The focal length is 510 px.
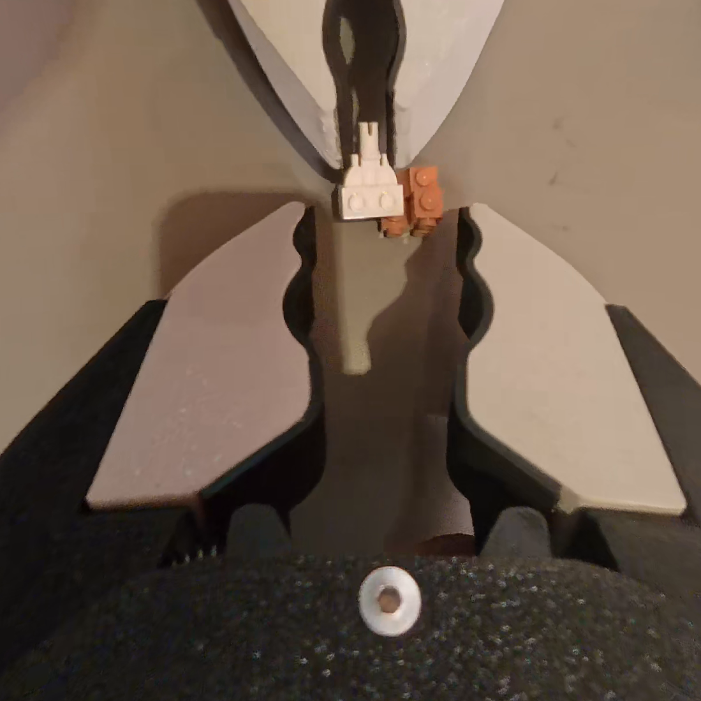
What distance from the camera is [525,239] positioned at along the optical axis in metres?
0.106

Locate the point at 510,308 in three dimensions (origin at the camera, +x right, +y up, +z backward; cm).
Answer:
(2.9, 0.9, -9.1)

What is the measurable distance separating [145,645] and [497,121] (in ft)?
0.500

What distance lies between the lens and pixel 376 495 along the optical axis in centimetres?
14.7

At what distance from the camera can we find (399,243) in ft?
0.485

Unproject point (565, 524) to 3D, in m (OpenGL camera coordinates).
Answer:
(0.027, -0.020, -0.068)

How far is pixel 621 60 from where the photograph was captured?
0.152 metres

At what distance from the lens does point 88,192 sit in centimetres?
14.4

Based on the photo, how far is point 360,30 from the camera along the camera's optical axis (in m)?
0.148

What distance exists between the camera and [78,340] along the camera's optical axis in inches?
5.64

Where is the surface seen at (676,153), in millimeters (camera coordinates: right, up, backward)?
(108, 66, -152)

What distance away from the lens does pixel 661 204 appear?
0.497 ft

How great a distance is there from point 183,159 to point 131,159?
14mm

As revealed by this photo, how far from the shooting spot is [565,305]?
9.1 cm
